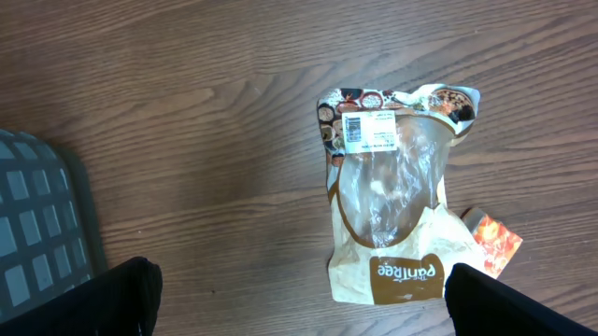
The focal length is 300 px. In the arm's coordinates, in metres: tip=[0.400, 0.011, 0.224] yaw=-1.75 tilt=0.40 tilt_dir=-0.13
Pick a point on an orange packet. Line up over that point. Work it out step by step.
Orange packet: pixel (499, 242)
Where the gripper would land: (303, 188)
Offset right in the image ≈ 0.193 m
Offset up in the image ≈ -0.048 m
Image right, in the arm's axes = (cos(yaw), sin(yaw)) = (cos(-1.75), sin(-1.75)) = (-0.178, -0.984)
Image up, in the arm's axes = (-sin(yaw), cos(yaw)) = (0.984, -0.178)
Move = offset right × image right + offset up × image up = 0.193 × (-0.178, -0.984) + (-0.048) × (0.984, -0.178) = (-0.082, -0.181) m
New position = tip + move = (0.400, 0.011) + (-0.082, -0.181) = (0.318, -0.170) m
Length of the move = √((-0.082)² + (-0.181)²) = 0.199 m
Already lined up (within 0.02 m)? 0.199 ≥ 0.02, so no
